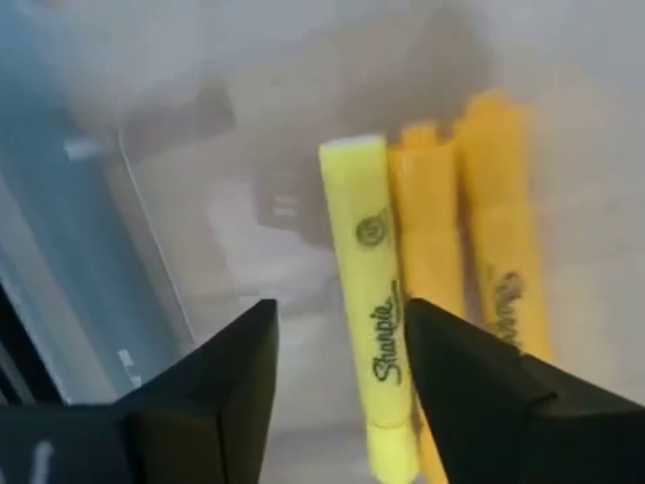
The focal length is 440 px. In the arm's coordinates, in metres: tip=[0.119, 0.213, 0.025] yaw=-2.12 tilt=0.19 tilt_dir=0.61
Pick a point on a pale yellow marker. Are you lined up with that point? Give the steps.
Pale yellow marker: pixel (363, 303)
Spot straight below the gripper: (352, 293)
Offset right in the image ≈ 0.003 m
Offset up in the image ≈ -0.003 m
Image right, in the arm's axes = (cos(yaw), sin(yaw)) = (cos(-2.12), sin(-2.12)) = (-0.522, -0.853)
Image up, in the arm's axes = (-sin(yaw), cos(yaw)) = (0.853, -0.522)
Move = offset right × image right + offset up × image up = 0.003 × (-0.522, -0.853) + (-0.003) × (0.853, -0.522) = (-0.004, -0.001) m
New position = tip + move = (0.119, 0.213) + (-0.004, -0.001) = (0.115, 0.212) m
Length of the move = √((-0.004)² + (-0.001)²) = 0.004 m
Lined up (within 0.02 m)? 0.004 < 0.02, so yes
